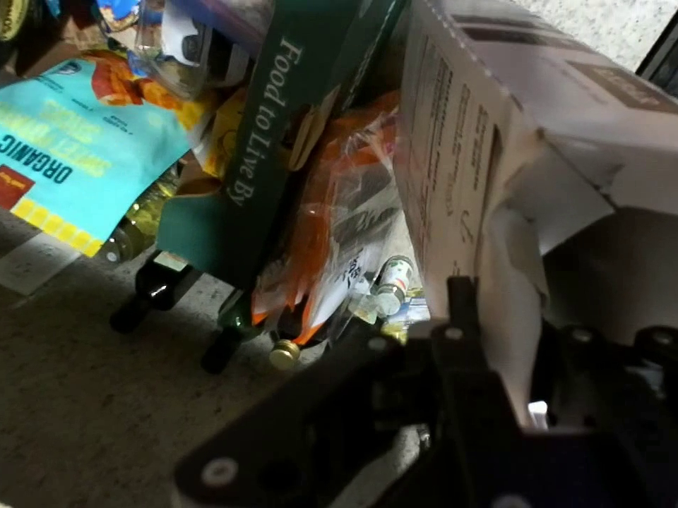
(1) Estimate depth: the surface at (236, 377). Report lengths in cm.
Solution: about 72.0 cm
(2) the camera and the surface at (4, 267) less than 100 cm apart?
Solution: yes
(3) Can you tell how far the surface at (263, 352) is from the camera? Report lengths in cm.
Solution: about 75.2 cm
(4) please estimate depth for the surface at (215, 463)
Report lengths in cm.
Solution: about 8.8 cm
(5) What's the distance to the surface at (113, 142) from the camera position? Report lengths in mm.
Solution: about 610 mm
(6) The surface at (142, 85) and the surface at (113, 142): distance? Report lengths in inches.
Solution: about 3.7 in
